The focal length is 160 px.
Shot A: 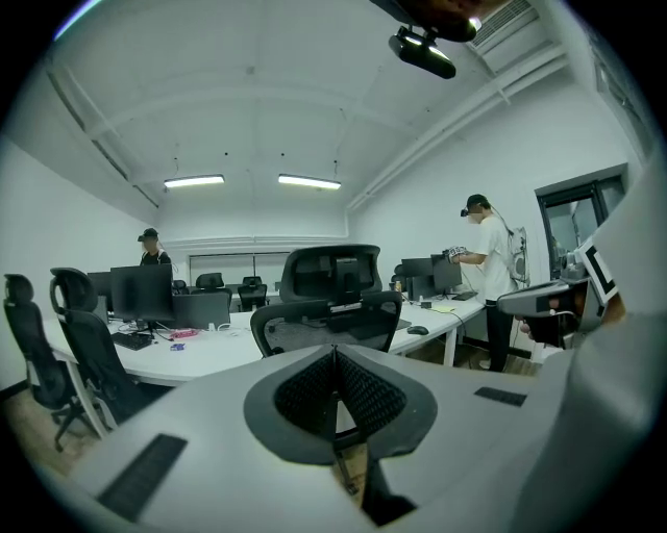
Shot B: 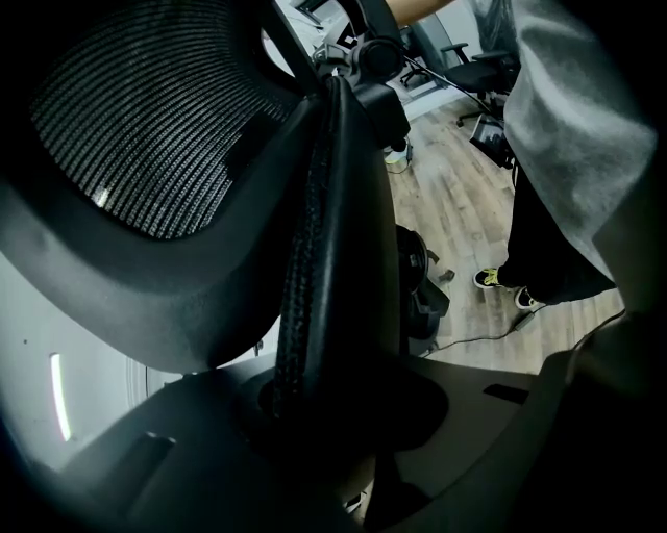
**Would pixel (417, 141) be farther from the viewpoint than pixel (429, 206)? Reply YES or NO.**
YES.

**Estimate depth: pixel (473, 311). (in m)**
0.67 meters.

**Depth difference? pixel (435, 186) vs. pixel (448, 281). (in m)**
0.18 meters.

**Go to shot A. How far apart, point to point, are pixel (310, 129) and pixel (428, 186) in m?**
2.20 meters.

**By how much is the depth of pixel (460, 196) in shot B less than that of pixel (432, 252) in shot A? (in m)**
1.43 meters.

